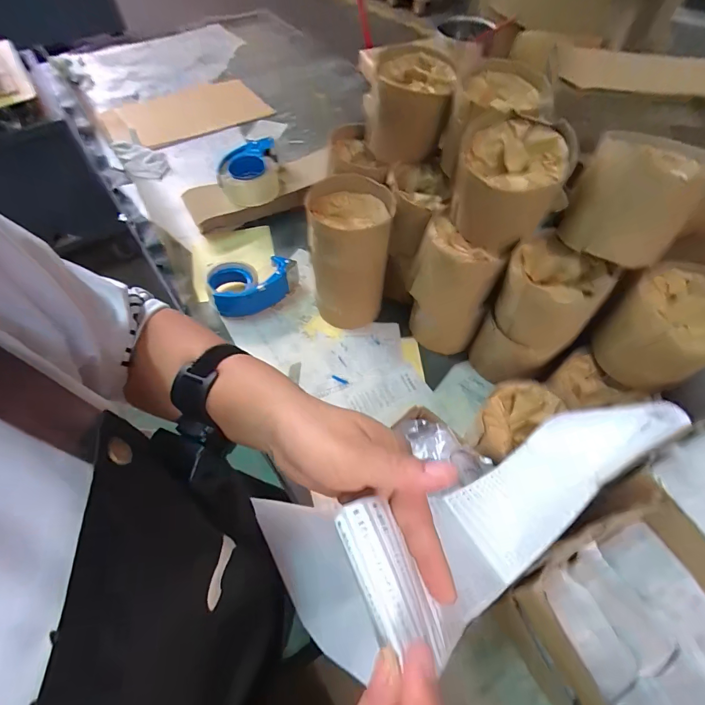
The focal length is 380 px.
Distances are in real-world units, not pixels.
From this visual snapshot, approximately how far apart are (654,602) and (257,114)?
126.2 cm

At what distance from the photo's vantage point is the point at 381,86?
504 millimetres

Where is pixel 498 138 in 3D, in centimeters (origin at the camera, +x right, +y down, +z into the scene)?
(16.9, -24.8, 43.2)

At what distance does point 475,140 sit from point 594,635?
0.507m

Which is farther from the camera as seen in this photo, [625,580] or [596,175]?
[596,175]

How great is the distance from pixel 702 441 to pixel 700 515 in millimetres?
77

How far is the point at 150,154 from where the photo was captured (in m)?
0.945

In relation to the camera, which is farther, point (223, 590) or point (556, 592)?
point (556, 592)

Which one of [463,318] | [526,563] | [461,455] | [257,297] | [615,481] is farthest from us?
[257,297]

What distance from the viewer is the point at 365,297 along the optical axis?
0.651 meters

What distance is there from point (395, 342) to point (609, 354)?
0.309 m

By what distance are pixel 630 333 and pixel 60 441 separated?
53.1 cm

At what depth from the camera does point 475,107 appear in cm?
46.4

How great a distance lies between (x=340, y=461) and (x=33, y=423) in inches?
5.46

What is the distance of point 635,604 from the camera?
1.119 feet

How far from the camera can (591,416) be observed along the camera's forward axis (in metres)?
0.418

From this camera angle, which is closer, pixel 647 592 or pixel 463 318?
pixel 647 592

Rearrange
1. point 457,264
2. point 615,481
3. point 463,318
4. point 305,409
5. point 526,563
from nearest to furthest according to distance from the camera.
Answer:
point 305,409, point 526,563, point 615,481, point 457,264, point 463,318

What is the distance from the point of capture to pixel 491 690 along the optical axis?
1.335 feet

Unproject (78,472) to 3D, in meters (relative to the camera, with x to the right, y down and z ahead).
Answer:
(-0.121, 0.053, 0.171)

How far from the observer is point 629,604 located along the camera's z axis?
341 millimetres

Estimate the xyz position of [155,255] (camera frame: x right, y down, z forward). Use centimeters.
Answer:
(-38.9, -19.3, 75.3)

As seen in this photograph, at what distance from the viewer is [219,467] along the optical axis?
0.284 m
